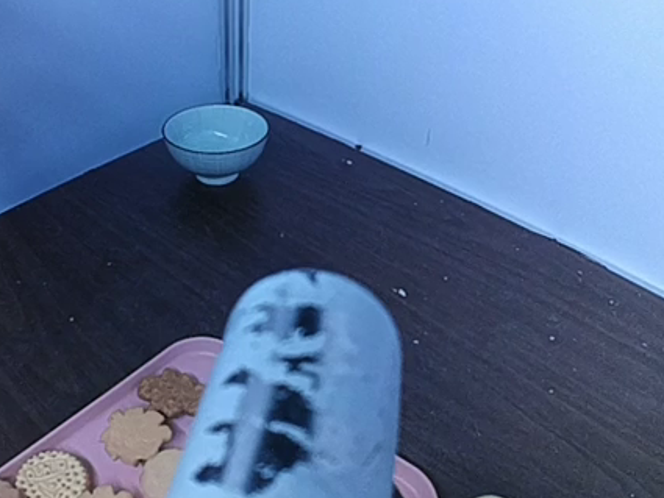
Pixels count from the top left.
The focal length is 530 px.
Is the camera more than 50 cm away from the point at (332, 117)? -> yes
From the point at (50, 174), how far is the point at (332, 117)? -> ~36.7 cm
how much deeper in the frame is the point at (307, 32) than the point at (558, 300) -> ~17.5 cm
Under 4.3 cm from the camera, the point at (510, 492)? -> no
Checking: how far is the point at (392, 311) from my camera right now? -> ~43.9 cm
